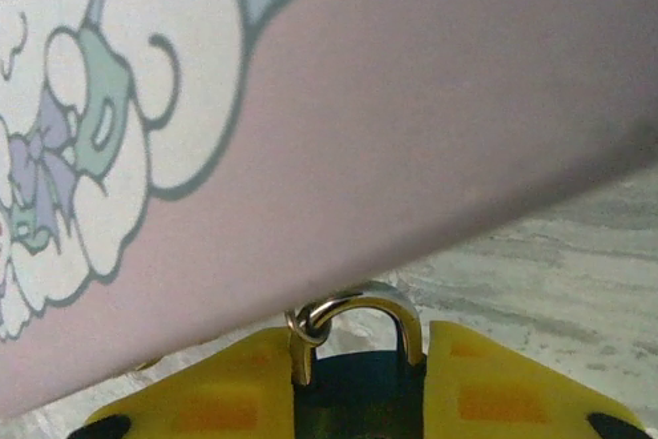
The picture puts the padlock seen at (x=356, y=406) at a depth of eighty millimetres.
